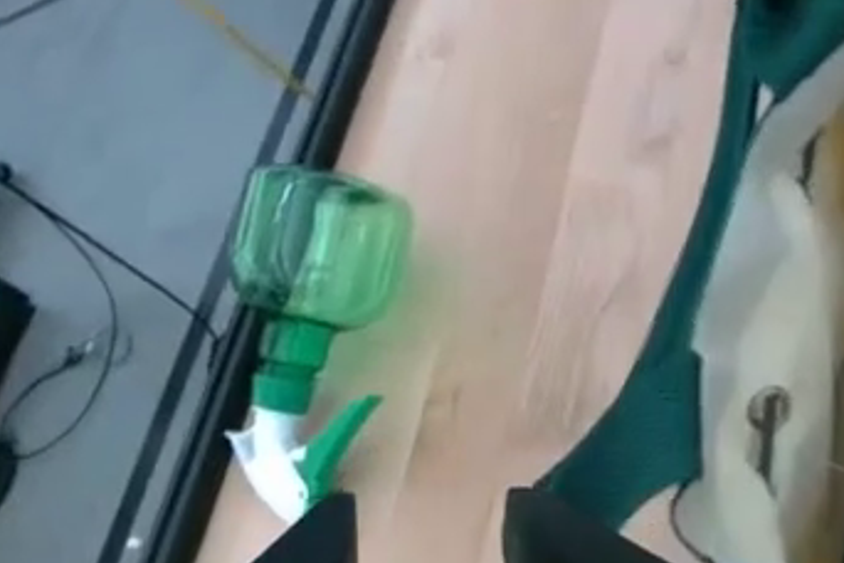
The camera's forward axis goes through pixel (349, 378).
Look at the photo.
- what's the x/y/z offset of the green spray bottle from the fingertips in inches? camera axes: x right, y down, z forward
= (-0.9, -3.6, 10.4)
